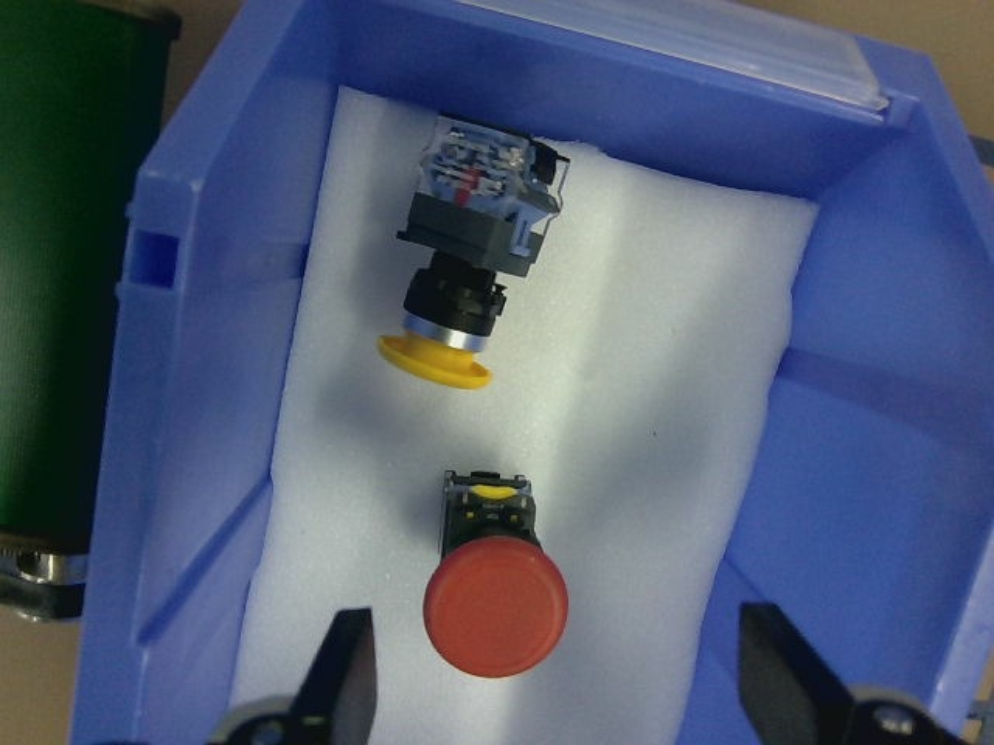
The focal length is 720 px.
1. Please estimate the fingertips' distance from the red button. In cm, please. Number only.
3.1
